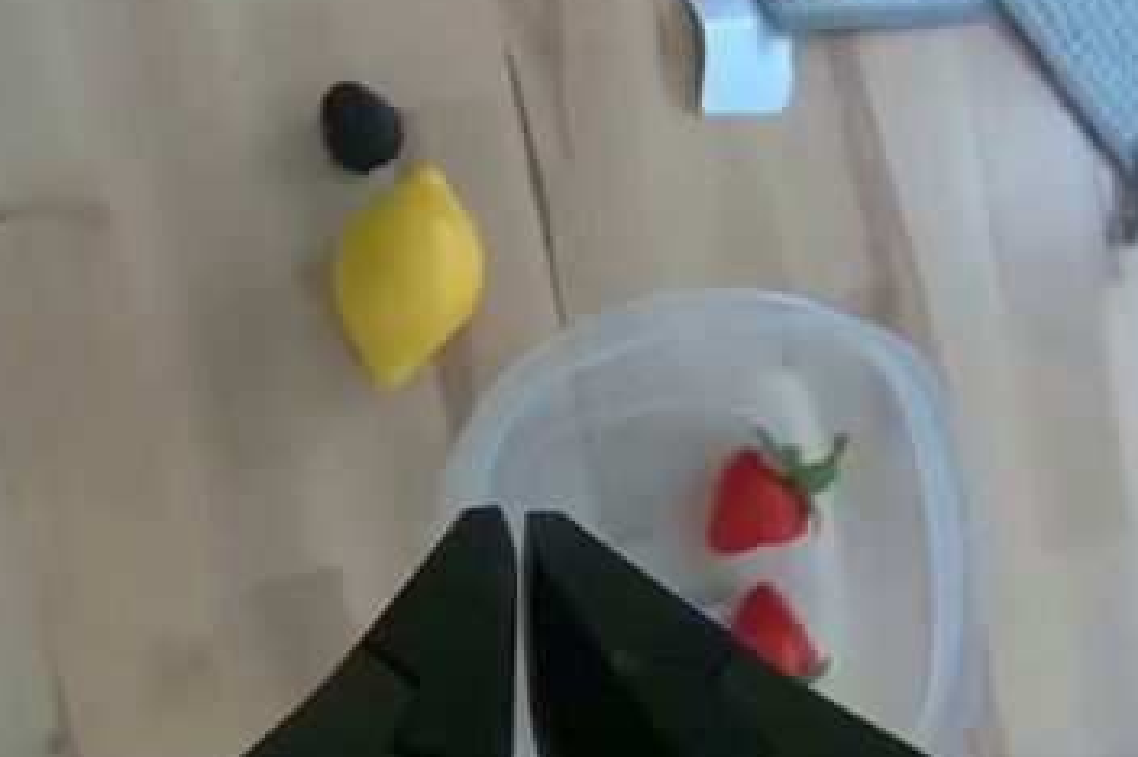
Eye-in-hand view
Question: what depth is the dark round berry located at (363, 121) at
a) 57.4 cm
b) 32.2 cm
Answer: b

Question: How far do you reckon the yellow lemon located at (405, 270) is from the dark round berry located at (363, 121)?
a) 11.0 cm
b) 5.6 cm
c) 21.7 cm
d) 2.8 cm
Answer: b

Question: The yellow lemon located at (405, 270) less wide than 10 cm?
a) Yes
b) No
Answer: a

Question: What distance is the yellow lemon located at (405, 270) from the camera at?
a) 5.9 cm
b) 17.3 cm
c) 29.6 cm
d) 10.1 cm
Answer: c

